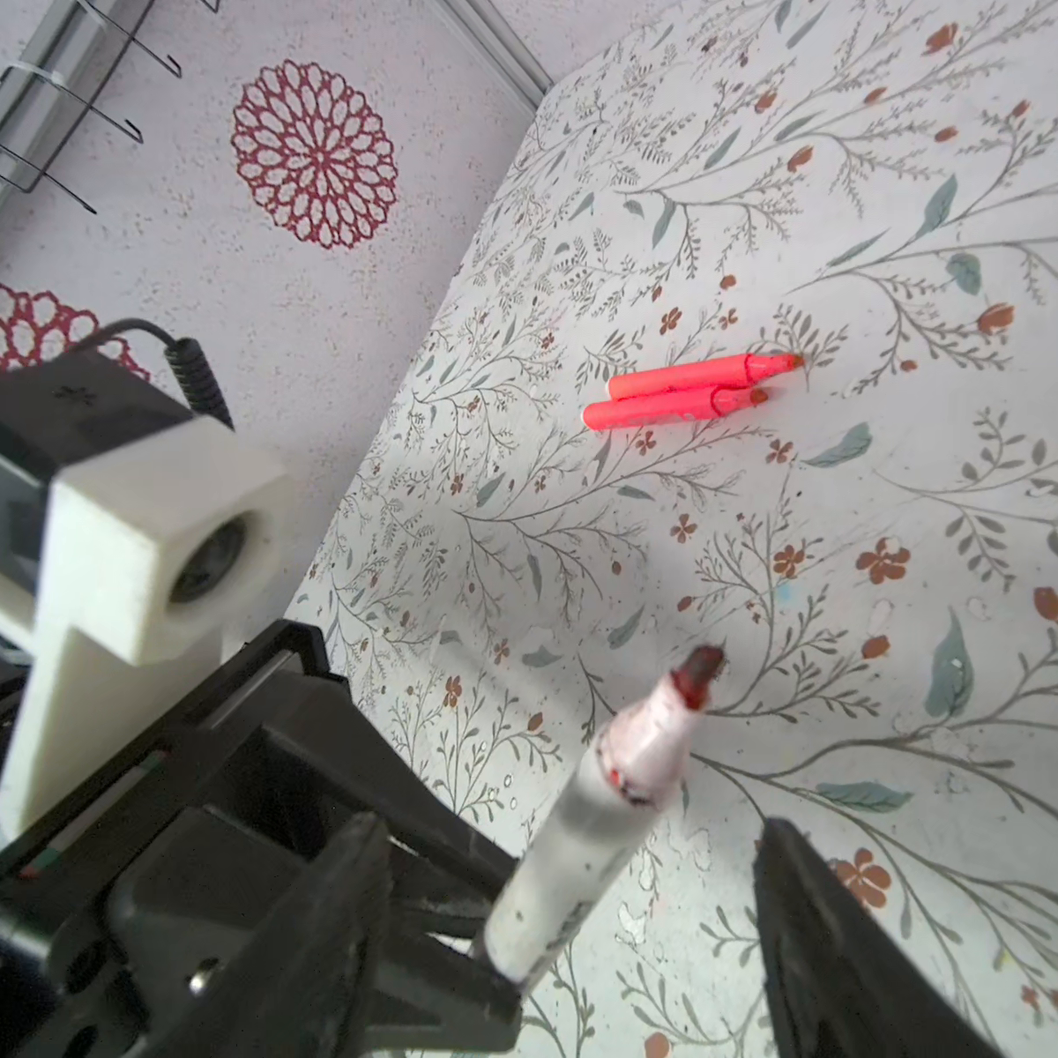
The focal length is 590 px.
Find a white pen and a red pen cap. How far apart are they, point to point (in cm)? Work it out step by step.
White pen: pixel (626, 780), depth ≈ 8.9 cm
Red pen cap: pixel (744, 368), depth ≈ 27.8 cm
Difference in the image plane ≈ 12.5 cm
Depth difference = 27.8 − 8.9 = 18.9 cm
Straight-line distance = √(difference in the image plane² + depth difference²) = √(12.5² + 18.9²) = 22.7 cm
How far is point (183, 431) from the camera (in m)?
0.104
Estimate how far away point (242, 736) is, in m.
0.142
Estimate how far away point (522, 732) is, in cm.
30.7
